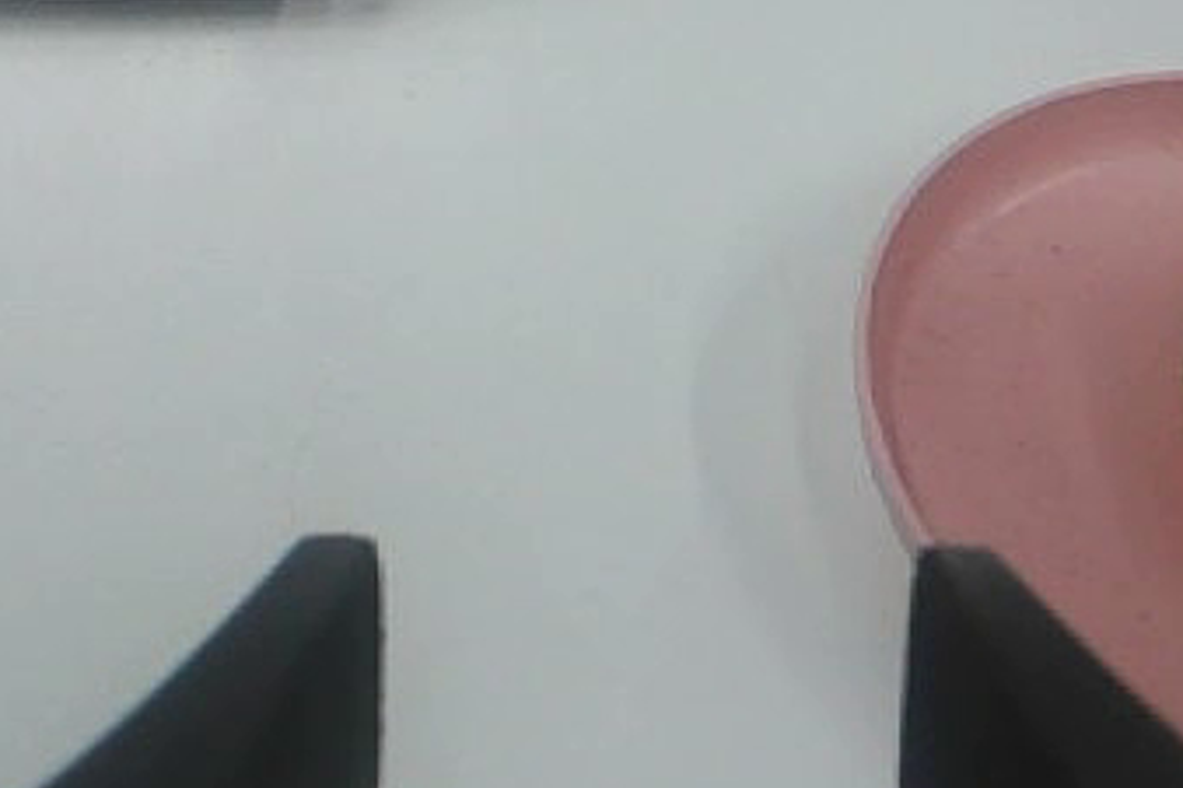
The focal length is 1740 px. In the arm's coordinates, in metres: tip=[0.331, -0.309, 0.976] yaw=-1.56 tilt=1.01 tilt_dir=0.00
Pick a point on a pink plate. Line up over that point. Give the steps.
Pink plate: pixel (1041, 351)
Where the gripper would land: below the image
Gap right in the image ≈ 0.105 m
Gap up in the image ≈ 0.183 m
Image right, in the arm's axes = (cos(yaw), sin(yaw)) = (cos(-1.56), sin(-1.56)) = (0.011, -1.000)
Image up, in the arm's axes = (-sin(yaw), cos(yaw)) = (1.000, 0.011)
Move = gap right · image right + gap up · image up = 0.105 · (0.011, -1.000) + 0.183 · (1.000, 0.011) = (0.184, -0.103) m
Target = tip + move = (0.331, -0.309) + (0.184, -0.103) = (0.515, -0.412) m
Distance to move = √(0.184² + (-0.103)²) = 0.211 m
Already lined up (within 0.02 m)? 0.211 ≥ 0.02, so no
